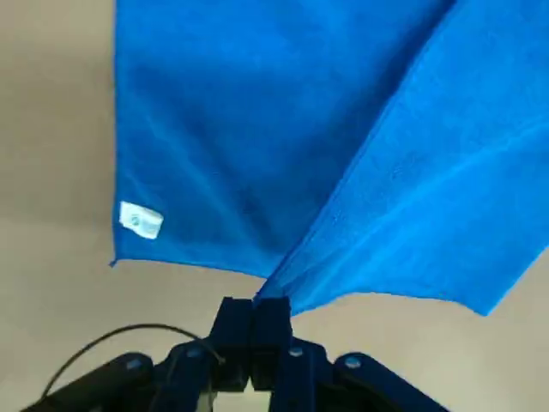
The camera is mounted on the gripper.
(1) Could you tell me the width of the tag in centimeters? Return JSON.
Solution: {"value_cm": 3.3}
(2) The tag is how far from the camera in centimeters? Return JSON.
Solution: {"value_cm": 26.3}
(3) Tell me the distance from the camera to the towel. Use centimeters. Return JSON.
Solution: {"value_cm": 24.1}
